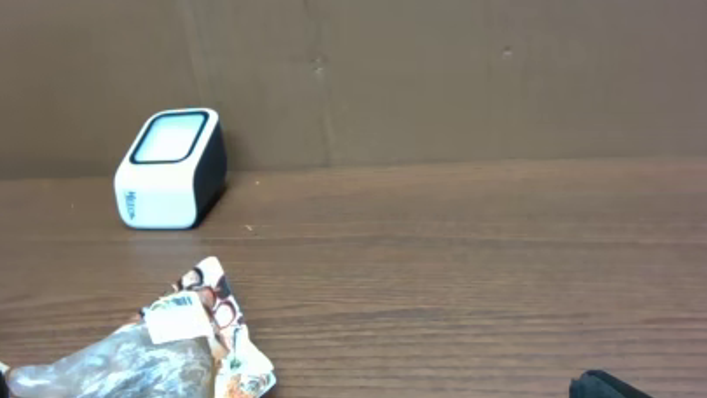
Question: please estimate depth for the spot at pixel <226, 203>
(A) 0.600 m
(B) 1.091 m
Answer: (A) 0.600 m

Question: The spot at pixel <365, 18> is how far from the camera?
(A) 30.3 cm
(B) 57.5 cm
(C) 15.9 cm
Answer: (B) 57.5 cm

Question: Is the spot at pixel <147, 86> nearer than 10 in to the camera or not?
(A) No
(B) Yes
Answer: (A) No

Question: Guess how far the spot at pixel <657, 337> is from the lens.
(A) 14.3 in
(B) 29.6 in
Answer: (A) 14.3 in

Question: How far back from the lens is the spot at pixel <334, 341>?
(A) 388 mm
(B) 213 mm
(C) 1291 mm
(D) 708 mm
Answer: (A) 388 mm

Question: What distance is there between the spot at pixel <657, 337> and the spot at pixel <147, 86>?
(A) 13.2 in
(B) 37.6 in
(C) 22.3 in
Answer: (C) 22.3 in

